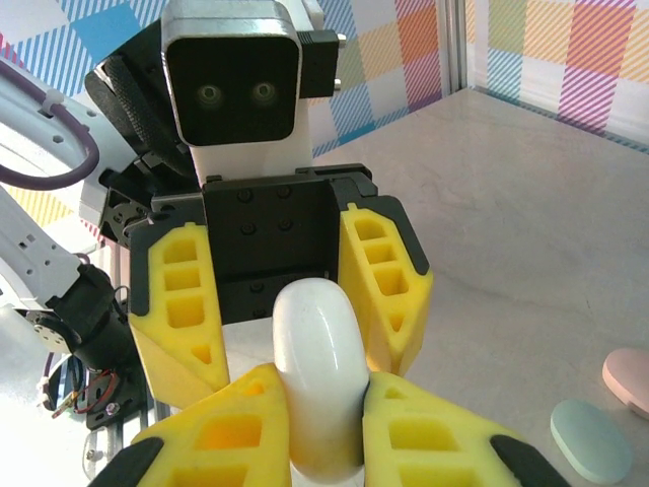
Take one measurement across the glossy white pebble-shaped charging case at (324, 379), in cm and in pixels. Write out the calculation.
Actual size ≈ 1.8 cm
Endpoints: (285, 386), (370, 372)
Size in pixels = √((370 − 285)² + (386 − 372)²) = 86 px
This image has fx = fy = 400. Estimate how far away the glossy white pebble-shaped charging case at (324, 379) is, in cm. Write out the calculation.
Depth = focal length × actual size / size in pixels = 400 × 1.8 / 86 = 8.4 cm
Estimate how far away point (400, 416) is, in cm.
7.0
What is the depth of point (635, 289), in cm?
40.6
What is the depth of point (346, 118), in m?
0.828
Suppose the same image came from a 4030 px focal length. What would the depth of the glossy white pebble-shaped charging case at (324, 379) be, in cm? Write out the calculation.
Depth = focal length × actual size / size in pixels = 4030 × 1.8 / 86 = 84.3 cm
